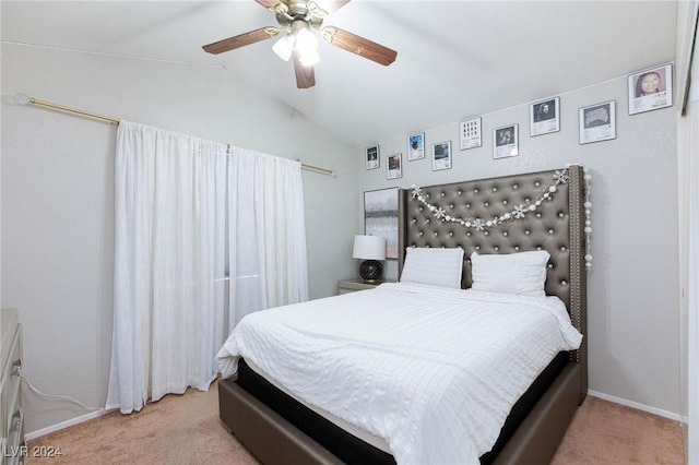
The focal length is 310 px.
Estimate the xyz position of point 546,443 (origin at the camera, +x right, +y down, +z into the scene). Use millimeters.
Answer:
(905, 970, 1442)

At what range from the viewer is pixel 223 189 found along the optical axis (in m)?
2.65

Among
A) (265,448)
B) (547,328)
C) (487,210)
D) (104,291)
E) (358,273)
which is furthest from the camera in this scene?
(358,273)

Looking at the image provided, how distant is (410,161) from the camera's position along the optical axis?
335 centimetres

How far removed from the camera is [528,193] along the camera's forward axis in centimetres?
247

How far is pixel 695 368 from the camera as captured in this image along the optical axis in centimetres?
110

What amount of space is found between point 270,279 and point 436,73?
2.21 meters

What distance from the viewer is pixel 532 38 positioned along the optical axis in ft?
6.32

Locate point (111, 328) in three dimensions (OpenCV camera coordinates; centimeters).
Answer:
(-161, 65, 213)

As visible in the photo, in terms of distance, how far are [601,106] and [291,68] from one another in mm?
2338

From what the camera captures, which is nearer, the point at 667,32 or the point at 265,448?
the point at 265,448

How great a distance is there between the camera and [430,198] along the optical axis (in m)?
3.06

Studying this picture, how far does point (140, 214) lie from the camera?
2.16m

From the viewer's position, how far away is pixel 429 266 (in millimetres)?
2789

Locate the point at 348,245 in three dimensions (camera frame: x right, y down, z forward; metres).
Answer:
(-0.01, 0.15, 3.79)

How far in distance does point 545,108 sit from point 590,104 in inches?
11.2

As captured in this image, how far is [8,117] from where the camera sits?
1793 millimetres

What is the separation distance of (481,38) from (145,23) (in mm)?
2125

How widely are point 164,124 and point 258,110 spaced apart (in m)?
0.86

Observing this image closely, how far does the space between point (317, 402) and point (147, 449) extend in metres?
1.21

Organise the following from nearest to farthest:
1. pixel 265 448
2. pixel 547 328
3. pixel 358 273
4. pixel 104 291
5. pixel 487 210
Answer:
1. pixel 265 448
2. pixel 547 328
3. pixel 104 291
4. pixel 487 210
5. pixel 358 273

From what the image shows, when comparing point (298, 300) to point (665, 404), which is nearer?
point (665, 404)

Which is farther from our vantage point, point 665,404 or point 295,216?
point 295,216
